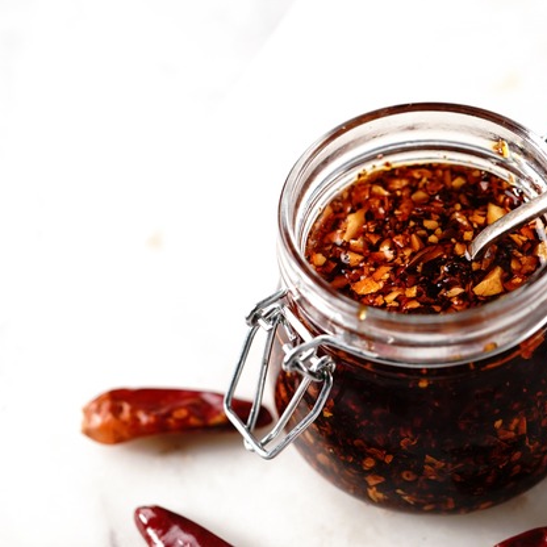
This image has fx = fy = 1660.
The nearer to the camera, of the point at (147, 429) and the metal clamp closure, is the metal clamp closure.
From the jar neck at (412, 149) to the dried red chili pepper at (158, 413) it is 9 centimetres.
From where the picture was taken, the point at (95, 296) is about 45 centimetres away.
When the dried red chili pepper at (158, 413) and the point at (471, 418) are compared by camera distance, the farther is the dried red chili pepper at (158, 413).
